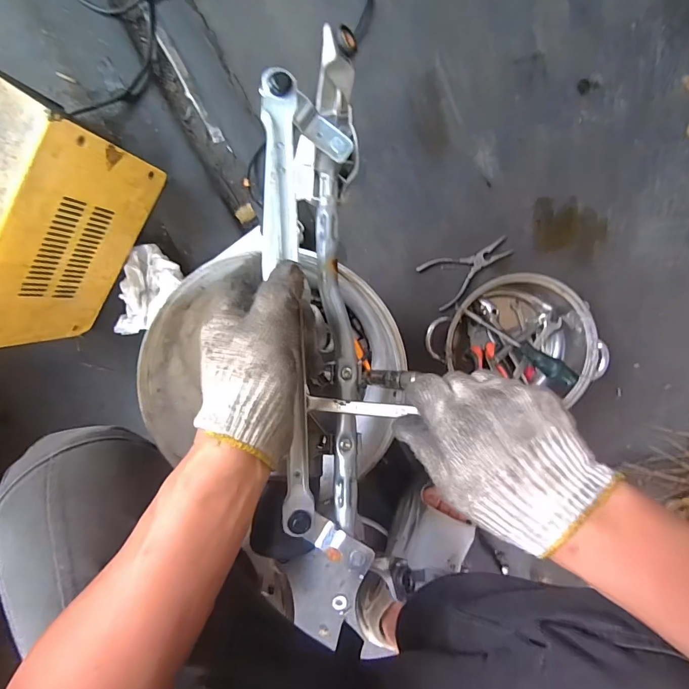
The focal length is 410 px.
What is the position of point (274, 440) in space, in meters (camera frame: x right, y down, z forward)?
(-0.047, 0.065, 0.275)

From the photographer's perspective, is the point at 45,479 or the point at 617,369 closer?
the point at 45,479

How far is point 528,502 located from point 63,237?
0.59 metres

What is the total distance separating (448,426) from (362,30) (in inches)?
25.27

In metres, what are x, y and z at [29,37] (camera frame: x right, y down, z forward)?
(-0.493, -0.479, 0.634)

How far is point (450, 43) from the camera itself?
624 millimetres

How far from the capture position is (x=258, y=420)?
258 millimetres

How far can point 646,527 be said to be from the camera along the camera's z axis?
0.751 feet

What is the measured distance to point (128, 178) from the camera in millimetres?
558

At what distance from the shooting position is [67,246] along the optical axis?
20.91 inches

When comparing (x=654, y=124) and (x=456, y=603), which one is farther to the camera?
(x=654, y=124)

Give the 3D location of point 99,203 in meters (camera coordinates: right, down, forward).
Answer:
(-0.327, -0.188, 0.543)

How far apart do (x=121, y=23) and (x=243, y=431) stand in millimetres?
695

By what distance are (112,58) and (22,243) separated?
1.117ft

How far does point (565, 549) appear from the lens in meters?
0.24

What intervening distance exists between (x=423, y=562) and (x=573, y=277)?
1.721 ft

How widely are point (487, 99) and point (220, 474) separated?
66.5cm

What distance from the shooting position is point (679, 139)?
0.65m

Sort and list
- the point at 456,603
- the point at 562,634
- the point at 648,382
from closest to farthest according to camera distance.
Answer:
the point at 562,634 → the point at 456,603 → the point at 648,382

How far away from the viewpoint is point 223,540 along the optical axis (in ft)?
0.90

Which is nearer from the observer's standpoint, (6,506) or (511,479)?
(511,479)

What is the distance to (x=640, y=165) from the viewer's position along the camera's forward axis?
66.2 cm

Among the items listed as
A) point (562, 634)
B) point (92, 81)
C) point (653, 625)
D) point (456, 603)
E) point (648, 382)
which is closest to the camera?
point (653, 625)
